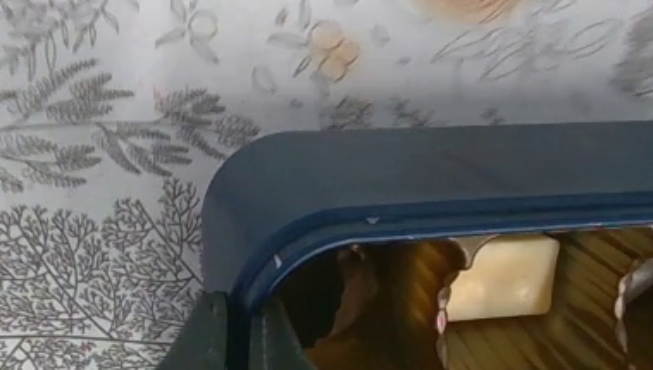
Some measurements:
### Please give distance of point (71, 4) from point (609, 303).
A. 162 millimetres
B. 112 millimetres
A

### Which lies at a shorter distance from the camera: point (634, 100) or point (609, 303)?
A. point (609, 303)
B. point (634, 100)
A

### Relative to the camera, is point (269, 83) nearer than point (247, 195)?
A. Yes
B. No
B

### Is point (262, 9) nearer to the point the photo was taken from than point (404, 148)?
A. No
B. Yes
A

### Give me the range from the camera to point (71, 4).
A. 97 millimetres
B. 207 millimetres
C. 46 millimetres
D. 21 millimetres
B

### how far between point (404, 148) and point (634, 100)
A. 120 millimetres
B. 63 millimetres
A

